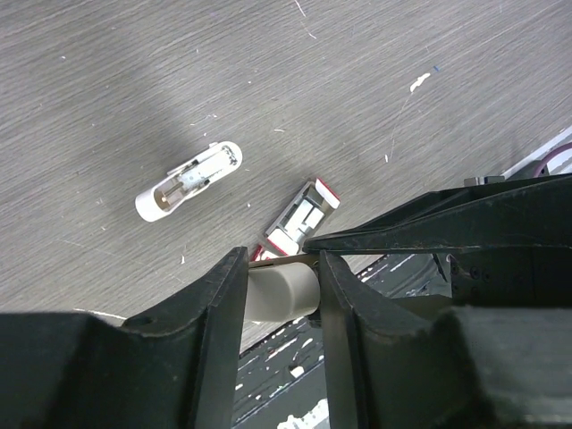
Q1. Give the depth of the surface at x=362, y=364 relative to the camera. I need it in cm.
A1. 6.6 cm

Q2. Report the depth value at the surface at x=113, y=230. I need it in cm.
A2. 29.8 cm

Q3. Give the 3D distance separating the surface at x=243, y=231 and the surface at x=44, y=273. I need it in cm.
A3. 16.9 cm

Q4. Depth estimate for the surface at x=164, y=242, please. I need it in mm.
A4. 313 mm

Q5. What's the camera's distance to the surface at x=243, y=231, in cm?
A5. 33.6 cm

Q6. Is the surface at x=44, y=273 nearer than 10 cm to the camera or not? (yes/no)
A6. no

